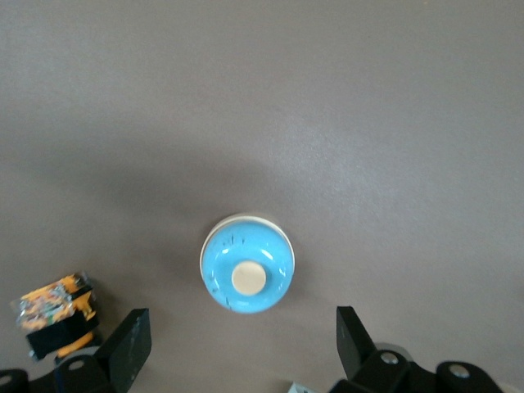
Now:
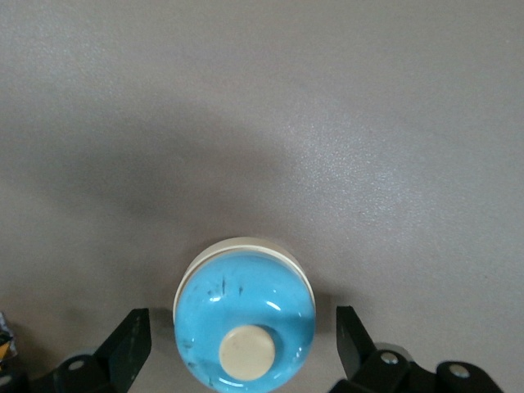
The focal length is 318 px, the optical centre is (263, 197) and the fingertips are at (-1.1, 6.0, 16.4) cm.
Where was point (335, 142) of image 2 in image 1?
[302, 146]
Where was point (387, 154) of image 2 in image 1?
[338, 152]
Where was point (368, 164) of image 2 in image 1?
[325, 159]
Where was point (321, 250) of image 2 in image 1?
[297, 220]
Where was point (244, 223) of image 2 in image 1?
[244, 203]
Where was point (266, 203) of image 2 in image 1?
[257, 190]
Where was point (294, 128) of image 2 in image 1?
[274, 138]
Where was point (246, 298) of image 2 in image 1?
[247, 246]
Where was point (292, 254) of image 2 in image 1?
[277, 222]
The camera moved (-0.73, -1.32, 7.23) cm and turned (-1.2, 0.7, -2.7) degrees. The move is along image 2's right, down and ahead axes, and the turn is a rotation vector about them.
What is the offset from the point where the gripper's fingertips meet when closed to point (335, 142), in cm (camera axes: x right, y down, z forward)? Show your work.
In image 1: (302, 146)
Lens distortion: small
Corrected for the turn = (302, 146) rotated by (1.2, -0.7, 2.7) degrees = (301, 141)
Shift in x = 301 - 335 = -34 px
Pixels from centre = 301 - 263 = 38 px
Depth = (focal length * move right - pixels from centre * move ahead) / shift = (318 * (-0.73) - 38 * 7.23) / (-34) = (-232.14 - 274.74) / (-34) = -506.88 / (-34) = 14.9 cm
Right of the camera = (x - centre x) * depth / focal length = (335 - 263) * 14.9 / 318 = 3.4 cm
Down from the camera = (y - centre y) * depth / focal length = (142 - 197) * 14.9 / 318 = -2.6 cm
Offset = (right, down, depth) - fingertips = (3.4, -2.6, 14.9) - (-1.1, 6.0, 16.4) = (4.5, -8.6, -1.5) cm
Between the fingers? no
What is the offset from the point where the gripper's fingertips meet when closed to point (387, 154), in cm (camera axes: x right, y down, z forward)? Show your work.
In image 1: (338, 152)
Lens distortion: small
Corrected for the turn = (338, 152) rotated by (1.2, -0.7, 2.7) degrees = (336, 149)
Shift in x = 336 - 387 = -51 px
Pixels from centre = 336 - 263 = 73 px
Depth = (focal length * move right - pixels from centre * move ahead) / shift = (318 * (-0.73) - 73 * 7.23) / (-51) = (-232.14 - 527.79) / (-51) = -759.93 / (-51) = 14.9 cm
Right of the camera = (x - centre x) * depth / focal length = (387 - 263) * 14.9 / 318 = 5.8 cm
Down from the camera = (y - centre y) * depth / focal length = (154 - 197) * 14.9 / 318 = -2.0 cm
Offset = (right, down, depth) - fingertips = (5.8, -2.0, 14.9) - (-1.1, 6.0, 16.4) = (6.9, -8.0, -1.5) cm
Between the fingers? no
